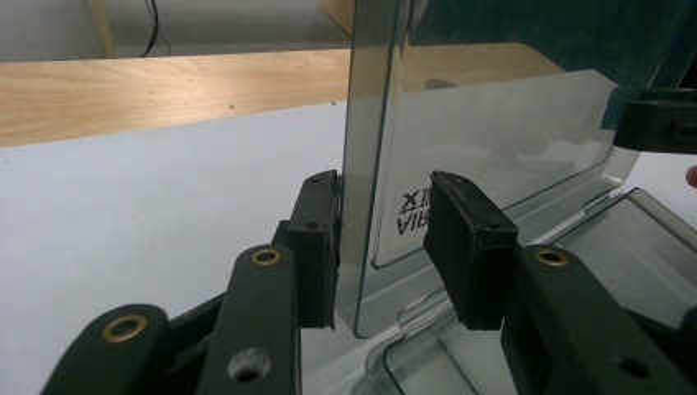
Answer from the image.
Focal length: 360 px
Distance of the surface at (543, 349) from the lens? Approx. 6.5 centimetres
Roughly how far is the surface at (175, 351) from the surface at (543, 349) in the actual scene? Approx. 6.6 centimetres
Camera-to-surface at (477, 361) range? Approx. 14.9 centimetres
